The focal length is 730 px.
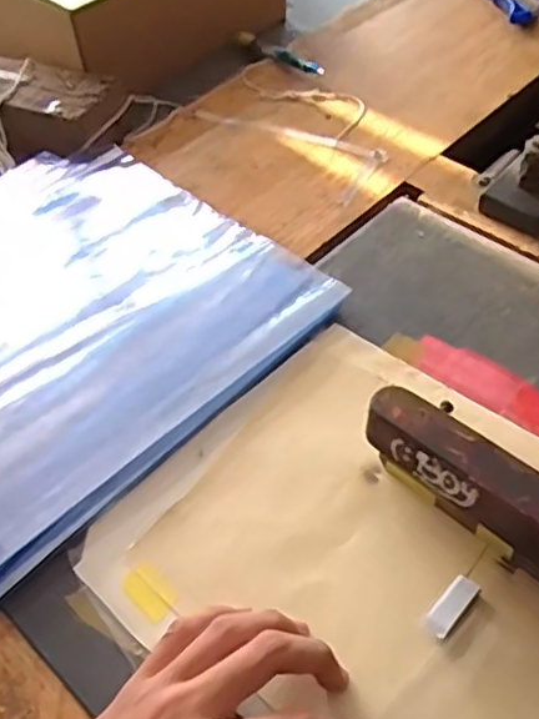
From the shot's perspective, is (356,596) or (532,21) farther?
(532,21)

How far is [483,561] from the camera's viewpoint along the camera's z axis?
0.371 m

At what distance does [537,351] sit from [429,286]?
8.2cm

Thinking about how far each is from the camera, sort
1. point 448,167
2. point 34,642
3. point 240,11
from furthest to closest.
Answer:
point 240,11
point 448,167
point 34,642

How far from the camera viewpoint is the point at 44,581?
377 mm

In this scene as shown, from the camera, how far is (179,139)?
0.637m

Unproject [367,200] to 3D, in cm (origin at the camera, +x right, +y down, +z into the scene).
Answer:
(7.7, -12.5, 57.7)

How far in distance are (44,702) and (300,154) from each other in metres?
0.458

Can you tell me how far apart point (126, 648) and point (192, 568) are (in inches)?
2.00

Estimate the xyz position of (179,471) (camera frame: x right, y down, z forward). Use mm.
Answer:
(-52, 64, 415)

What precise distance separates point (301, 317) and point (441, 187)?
19.3 cm

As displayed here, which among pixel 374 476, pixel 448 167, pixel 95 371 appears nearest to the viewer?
pixel 374 476

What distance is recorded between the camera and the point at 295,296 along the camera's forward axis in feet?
1.588

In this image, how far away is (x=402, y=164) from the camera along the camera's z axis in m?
0.604

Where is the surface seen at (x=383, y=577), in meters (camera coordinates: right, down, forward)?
(0.058, 0.110, 0.369)

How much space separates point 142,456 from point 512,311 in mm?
256

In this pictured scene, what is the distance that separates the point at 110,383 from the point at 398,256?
0.224 metres

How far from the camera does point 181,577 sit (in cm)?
37.5

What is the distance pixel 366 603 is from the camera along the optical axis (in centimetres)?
36.2

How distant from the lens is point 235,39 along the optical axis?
76.3 centimetres

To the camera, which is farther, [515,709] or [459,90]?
[459,90]

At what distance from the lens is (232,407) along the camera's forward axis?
0.440 meters
